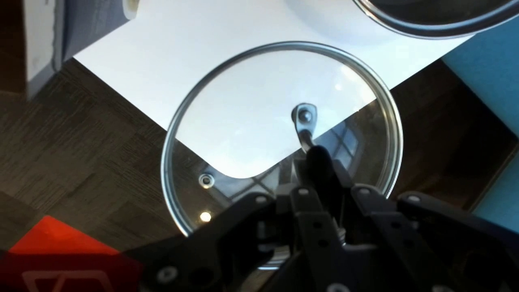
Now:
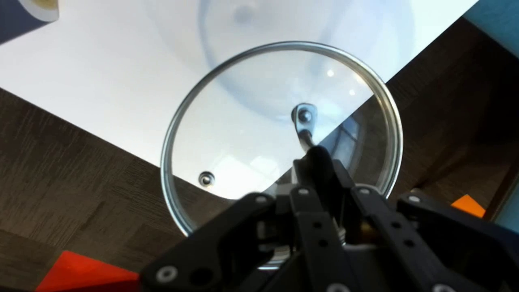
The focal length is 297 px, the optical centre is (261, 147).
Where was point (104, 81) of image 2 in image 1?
[155, 68]
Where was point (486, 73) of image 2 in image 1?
[463, 112]
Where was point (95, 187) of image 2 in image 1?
[88, 158]
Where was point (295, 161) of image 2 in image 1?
moved
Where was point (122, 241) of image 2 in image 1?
[105, 214]
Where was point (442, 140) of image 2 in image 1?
[416, 166]
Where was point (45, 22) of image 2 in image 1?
[128, 20]
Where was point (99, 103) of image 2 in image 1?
[146, 83]
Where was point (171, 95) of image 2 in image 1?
hidden
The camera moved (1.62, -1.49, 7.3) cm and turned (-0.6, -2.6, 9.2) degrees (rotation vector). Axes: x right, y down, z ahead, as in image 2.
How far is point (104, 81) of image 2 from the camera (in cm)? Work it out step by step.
Match in image 1: (155, 68)
Lens distortion: small
With the camera's turn undone = (155, 68) rotated by (0.6, 2.6, -9.2) degrees = (158, 83)
Disparity in x = 158 - 104 = 54 px
Pixels from centre = 158 - 261 = -103 px
Depth = (focal length · move right - pixels from centre · move ahead) / disparity = (297 · 1.62 - (-103) · 7.3) / 54 = (481.14 - (-751.9)) / 54 = 1233.04 / 54 = 22.8 cm
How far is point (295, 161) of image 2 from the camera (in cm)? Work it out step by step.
Match in image 1: it moved, so can't triangulate
Estimated depth ≈ 16.4 cm
